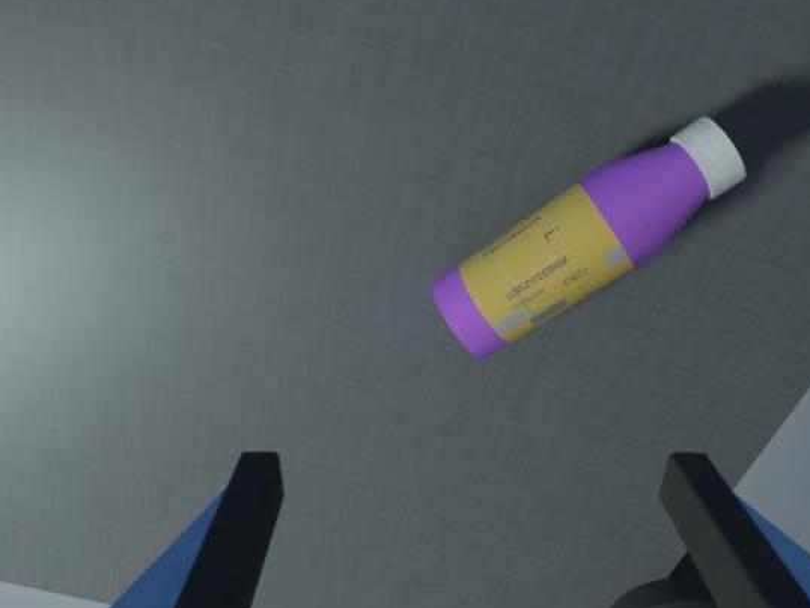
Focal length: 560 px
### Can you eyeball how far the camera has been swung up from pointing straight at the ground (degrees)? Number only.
26

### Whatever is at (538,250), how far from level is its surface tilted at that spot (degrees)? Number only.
40

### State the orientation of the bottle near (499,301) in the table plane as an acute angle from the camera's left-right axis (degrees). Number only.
39

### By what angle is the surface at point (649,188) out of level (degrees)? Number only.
35

